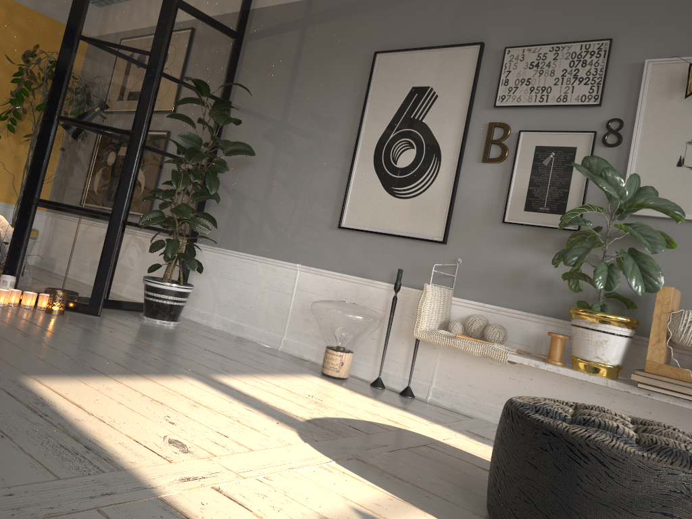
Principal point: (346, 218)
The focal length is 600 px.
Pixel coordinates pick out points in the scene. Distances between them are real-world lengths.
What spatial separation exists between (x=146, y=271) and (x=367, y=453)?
298 centimetres

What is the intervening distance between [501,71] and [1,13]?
520 centimetres

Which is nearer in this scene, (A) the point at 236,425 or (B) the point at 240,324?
(A) the point at 236,425

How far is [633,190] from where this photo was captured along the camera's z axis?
2.65 meters

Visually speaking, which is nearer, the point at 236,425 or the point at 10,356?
the point at 236,425

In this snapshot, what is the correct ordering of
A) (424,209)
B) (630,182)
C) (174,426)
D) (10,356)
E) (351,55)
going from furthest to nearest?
(351,55)
(424,209)
(630,182)
(10,356)
(174,426)

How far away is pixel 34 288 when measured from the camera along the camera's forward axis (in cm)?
381

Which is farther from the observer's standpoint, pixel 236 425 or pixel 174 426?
pixel 236 425

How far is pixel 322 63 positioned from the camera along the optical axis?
442 centimetres

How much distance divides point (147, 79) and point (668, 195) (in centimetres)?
316

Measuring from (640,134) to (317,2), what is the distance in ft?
8.70

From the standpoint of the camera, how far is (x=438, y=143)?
3637mm

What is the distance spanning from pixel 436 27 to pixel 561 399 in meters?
2.36

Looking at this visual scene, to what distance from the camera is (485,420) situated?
123 inches

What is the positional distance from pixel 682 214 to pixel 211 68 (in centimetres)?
362

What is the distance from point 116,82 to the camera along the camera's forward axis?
13.0 feet

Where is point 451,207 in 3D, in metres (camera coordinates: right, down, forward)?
(0.61, -0.06, 3.49)

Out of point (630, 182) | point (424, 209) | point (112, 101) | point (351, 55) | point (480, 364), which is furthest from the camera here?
point (351, 55)

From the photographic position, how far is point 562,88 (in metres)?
3.23

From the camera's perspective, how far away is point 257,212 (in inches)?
178

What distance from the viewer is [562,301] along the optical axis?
3.03m

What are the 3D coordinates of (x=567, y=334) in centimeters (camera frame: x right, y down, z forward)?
(110, 58, 298)

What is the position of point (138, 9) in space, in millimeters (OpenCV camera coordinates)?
(-1391, -1398, 4002)
